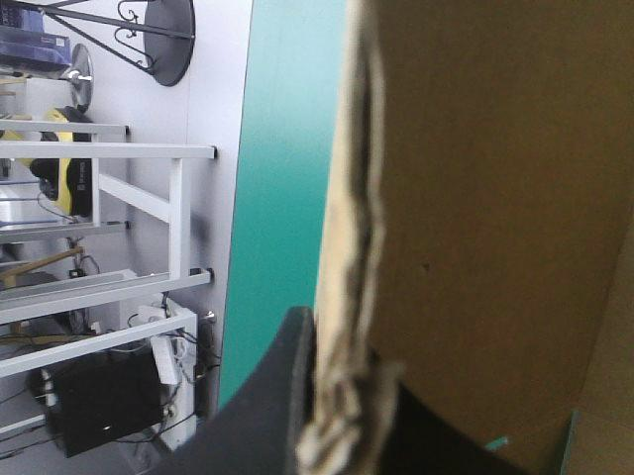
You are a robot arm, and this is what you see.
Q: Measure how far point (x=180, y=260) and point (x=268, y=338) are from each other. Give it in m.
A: About 1.60 m
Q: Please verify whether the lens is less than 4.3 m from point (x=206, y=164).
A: Yes
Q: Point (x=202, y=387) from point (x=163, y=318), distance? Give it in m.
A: About 0.37 m
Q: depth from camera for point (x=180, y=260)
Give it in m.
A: About 2.04 m
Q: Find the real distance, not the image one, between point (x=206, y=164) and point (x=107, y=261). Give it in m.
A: About 1.32 m
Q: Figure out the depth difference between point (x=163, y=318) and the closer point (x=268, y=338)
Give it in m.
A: About 1.60 m
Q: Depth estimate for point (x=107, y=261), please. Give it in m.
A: About 3.02 m
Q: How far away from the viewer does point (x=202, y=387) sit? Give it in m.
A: About 2.22 m
